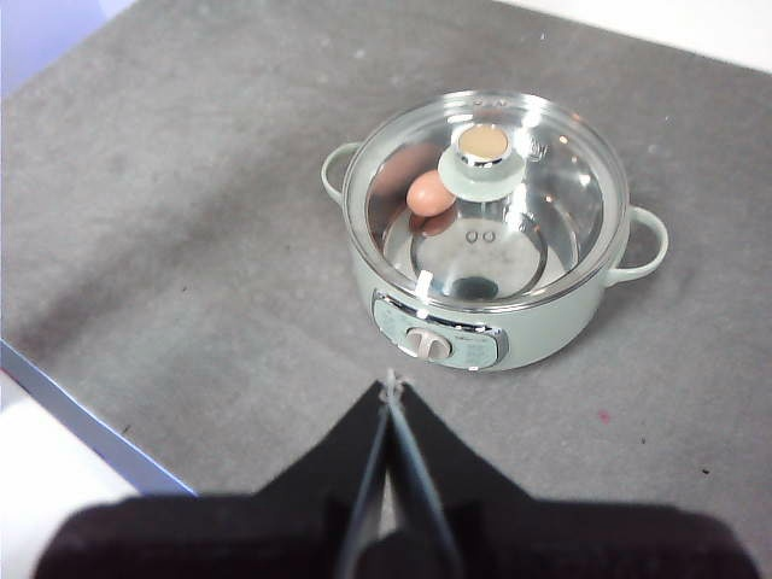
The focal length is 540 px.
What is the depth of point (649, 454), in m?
0.469
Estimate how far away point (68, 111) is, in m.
0.773
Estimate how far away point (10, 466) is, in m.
0.520
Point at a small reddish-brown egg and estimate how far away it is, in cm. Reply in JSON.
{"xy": [430, 198], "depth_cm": 53.8}
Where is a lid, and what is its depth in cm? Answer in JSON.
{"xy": [486, 198], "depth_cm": 42.3}
